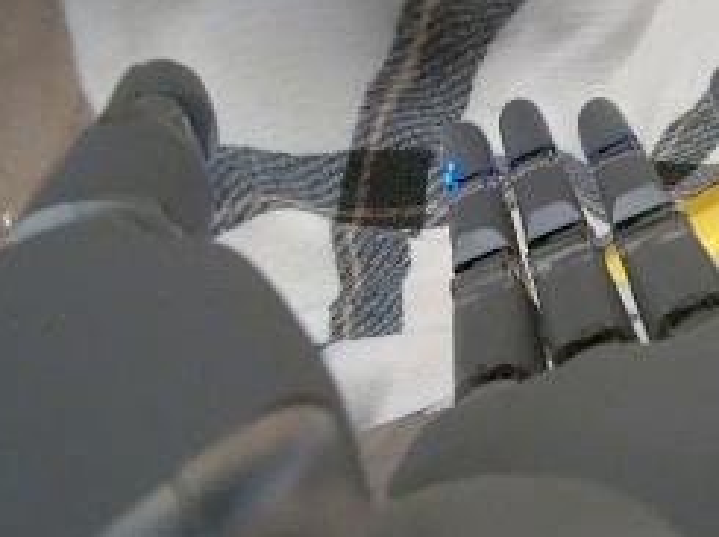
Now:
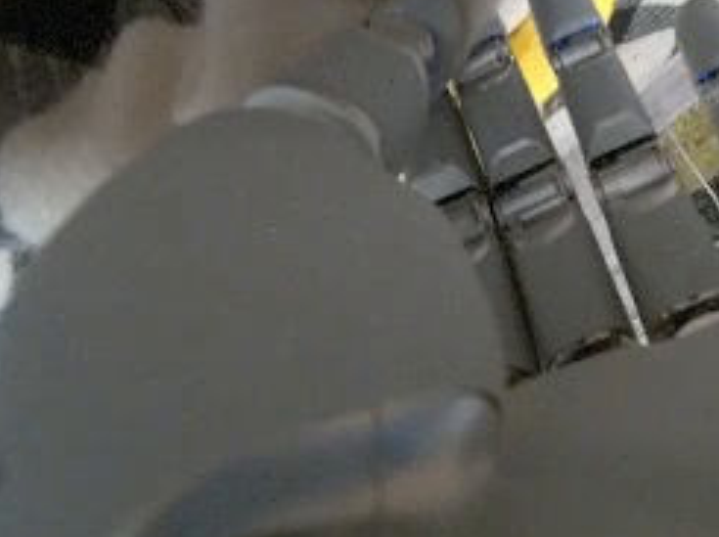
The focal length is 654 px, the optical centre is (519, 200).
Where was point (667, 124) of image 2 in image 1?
out of view
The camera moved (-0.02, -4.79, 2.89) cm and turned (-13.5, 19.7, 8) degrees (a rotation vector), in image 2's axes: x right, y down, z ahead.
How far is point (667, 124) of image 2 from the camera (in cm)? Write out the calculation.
Same point in image 1: out of view, so can't triangulate
Depth ≈ 69.3 cm
